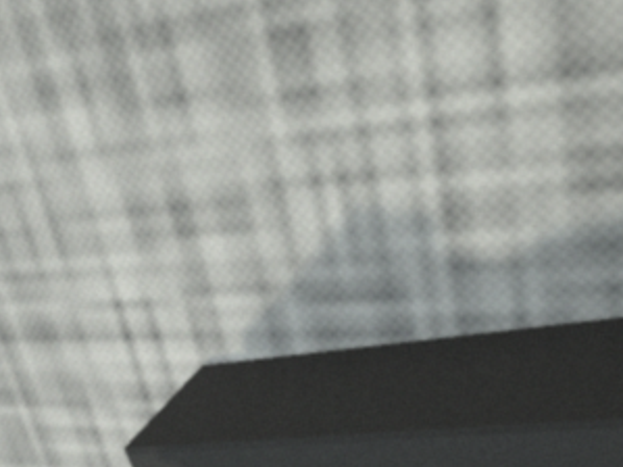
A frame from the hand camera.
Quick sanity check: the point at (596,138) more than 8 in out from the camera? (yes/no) No
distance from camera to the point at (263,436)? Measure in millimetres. 112 mm
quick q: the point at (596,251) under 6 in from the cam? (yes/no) Yes
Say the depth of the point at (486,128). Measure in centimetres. 11.3 cm
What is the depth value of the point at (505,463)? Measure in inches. 3.8 in
